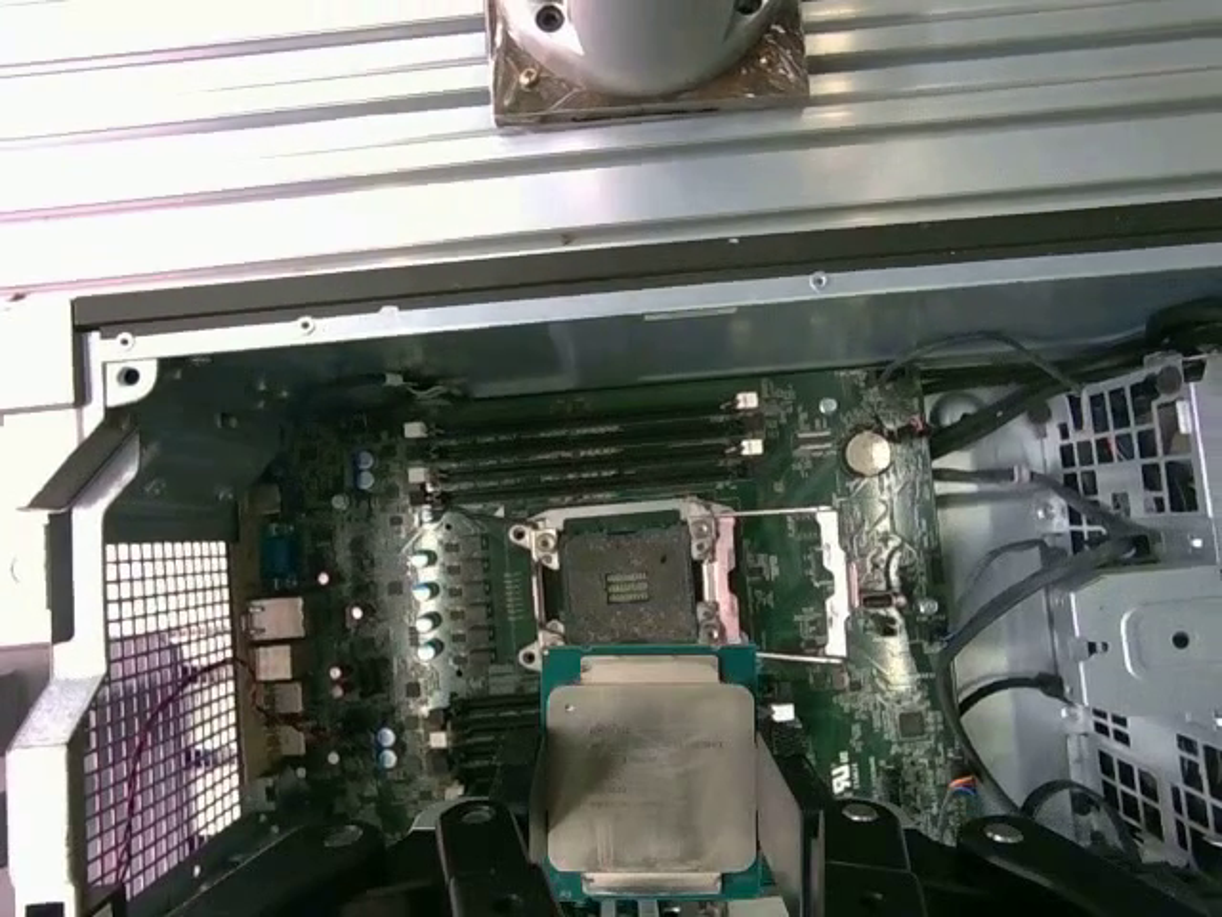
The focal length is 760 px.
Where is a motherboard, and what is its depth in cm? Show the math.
Pixel: (451, 535)
Edges: (260, 620), (941, 600)
Size in the image = √((941 - 260)² + (620 - 600)²) = 681 px
True size ≈ 29.7 cm
Depth = focal length × true size / size in the image = 760 × 29.7 / 681 = 33.1 cm
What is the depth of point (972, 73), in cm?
37.6
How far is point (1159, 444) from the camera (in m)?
0.28
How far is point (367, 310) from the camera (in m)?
0.20
